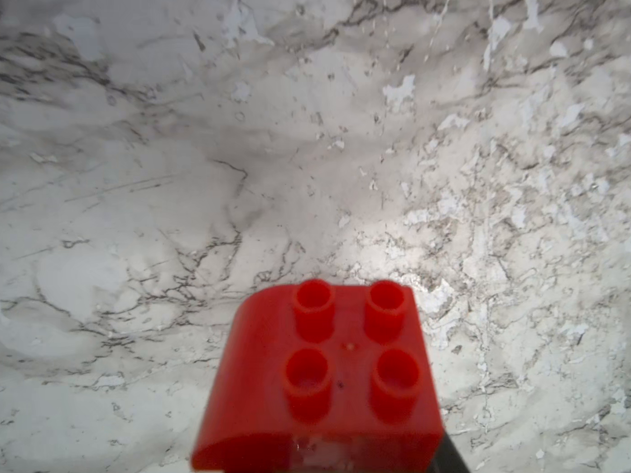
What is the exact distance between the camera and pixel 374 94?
0.130m

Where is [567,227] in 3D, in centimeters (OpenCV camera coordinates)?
(13.5, -0.5, 15.2)

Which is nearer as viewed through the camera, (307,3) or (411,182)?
(307,3)

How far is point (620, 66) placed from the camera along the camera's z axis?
0.420 feet

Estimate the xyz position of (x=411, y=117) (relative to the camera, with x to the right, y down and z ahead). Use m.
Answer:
(0.044, -0.051, 0.134)

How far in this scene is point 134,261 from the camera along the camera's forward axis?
0.496ft

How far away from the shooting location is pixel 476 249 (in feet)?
0.505

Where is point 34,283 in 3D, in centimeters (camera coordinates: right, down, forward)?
(-12.9, 2.0, 15.3)

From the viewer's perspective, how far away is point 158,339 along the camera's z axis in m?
0.164

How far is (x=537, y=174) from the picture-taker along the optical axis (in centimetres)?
14.3

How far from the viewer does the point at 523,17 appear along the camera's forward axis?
0.122 meters

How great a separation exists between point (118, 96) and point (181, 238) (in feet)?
0.196

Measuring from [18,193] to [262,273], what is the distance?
0.107 m

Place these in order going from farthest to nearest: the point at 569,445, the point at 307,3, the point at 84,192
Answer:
the point at 569,445 → the point at 84,192 → the point at 307,3

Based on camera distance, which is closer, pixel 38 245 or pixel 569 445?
pixel 38 245

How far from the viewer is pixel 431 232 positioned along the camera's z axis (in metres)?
0.150

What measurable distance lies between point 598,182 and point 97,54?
0.235 meters

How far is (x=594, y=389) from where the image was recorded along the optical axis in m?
0.186

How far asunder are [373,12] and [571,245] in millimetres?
150

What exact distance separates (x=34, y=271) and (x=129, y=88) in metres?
0.091

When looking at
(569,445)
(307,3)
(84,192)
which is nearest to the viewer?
(307,3)

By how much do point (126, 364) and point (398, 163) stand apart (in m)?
0.168

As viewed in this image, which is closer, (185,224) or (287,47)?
(287,47)
